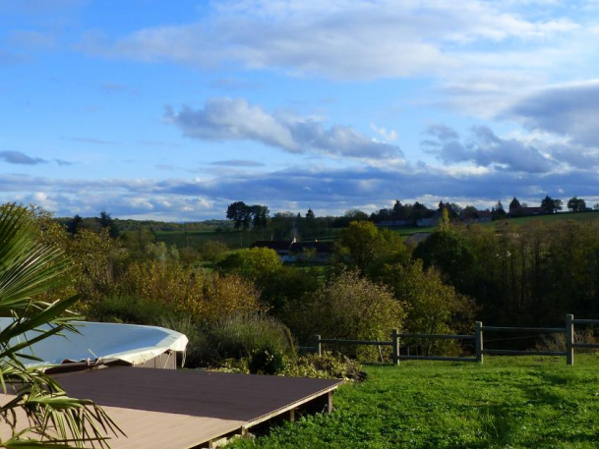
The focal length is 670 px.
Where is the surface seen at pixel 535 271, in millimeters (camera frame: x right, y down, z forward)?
(16052, 3218, 44505)

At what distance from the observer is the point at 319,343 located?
519 inches

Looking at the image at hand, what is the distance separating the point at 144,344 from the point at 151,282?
8.66 m

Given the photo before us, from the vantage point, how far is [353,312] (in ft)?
59.7

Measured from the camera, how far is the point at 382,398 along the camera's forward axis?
7.48 meters

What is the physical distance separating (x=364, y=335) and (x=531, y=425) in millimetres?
12063

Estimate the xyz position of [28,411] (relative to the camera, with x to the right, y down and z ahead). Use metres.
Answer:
(-1.37, 0.95, 3.46)

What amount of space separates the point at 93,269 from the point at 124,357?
43.5 ft

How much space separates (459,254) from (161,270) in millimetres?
28029

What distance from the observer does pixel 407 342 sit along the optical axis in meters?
27.3

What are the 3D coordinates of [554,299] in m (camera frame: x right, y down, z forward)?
(16.21, 4.76, 41.58)

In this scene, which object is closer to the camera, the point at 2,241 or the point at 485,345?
the point at 2,241

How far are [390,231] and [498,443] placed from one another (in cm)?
4350

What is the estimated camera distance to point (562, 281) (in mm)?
42136

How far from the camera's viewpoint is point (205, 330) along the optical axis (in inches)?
485

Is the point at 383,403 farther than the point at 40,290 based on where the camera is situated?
Yes

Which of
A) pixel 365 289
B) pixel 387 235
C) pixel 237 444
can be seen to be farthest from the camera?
pixel 387 235

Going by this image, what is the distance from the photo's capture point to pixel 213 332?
11.5 metres

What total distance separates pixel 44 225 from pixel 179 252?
838 inches

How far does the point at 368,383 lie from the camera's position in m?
8.71

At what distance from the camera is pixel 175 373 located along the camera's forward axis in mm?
8218

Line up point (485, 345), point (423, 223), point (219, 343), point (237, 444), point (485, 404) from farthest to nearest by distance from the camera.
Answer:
point (423, 223)
point (485, 345)
point (219, 343)
point (485, 404)
point (237, 444)

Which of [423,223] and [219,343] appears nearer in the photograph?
[219,343]
